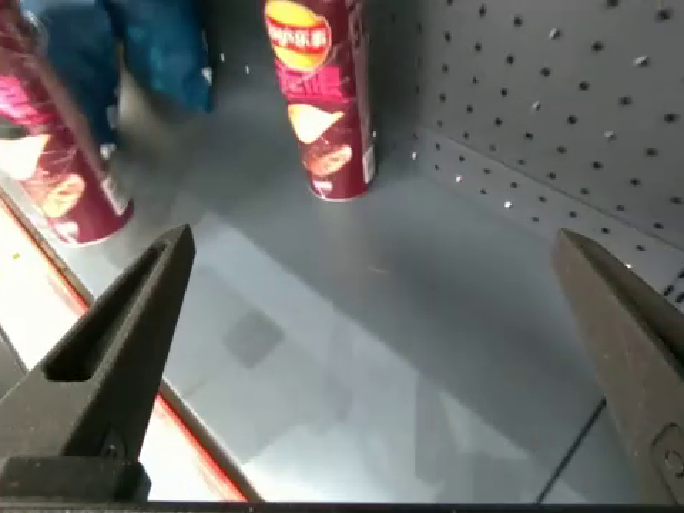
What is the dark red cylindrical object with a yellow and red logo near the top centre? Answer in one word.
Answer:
Can
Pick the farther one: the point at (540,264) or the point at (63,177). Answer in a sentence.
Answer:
It's the point at (540,264).
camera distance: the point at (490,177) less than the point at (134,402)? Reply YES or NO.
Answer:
NO
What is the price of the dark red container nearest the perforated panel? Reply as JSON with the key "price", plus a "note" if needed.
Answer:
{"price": null, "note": "The price can't be told from the photo."}
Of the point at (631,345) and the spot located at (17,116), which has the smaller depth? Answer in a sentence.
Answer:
I'd say the point at (631,345).
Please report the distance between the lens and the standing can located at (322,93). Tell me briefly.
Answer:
About 13.2 inches.
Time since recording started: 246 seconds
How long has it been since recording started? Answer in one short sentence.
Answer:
It has been 246 seconds since recording started.
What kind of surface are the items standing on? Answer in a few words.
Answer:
A smooth, shiny grey shelf
